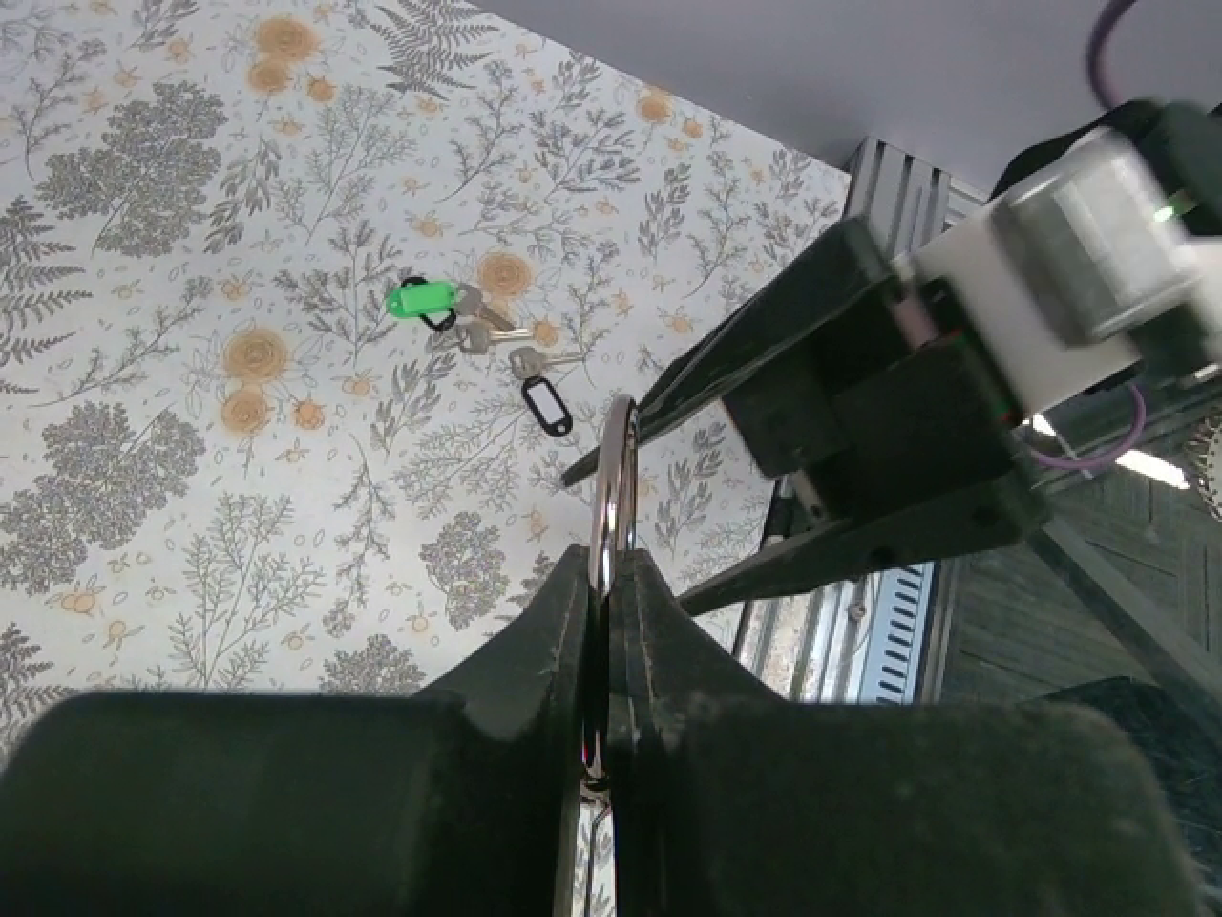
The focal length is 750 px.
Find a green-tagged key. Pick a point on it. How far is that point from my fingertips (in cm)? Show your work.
Where the fingertips would meet: at (596, 561), depth ≈ 14.9 cm
Green-tagged key: at (430, 297), depth ≈ 52.5 cm
Ahead = object depth − fingertip depth = 52.5 − 14.9 = 37.6 cm
Right of the fingertips ≈ -12.7 cm
Down from the fingertips ≈ -14.0 cm
Straight-line distance = √(ahead² + right² + down²) = √(37.6² + (-12.7)² + (-14.0)²) = 42.1 cm
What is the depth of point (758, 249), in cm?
62.0
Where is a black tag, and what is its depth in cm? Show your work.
Location: (541, 396)
Edge pixels: (529, 380), (565, 434)
Size in pixels = √((565 − 529)² + (434 − 380)²) = 65 px
True size ≈ 4.6 cm
Depth = focal length × true size ÷ size in pixels = 750 × 4.6 ÷ 65 = 53.1 cm
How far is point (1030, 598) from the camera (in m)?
1.23
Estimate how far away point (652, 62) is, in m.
0.69
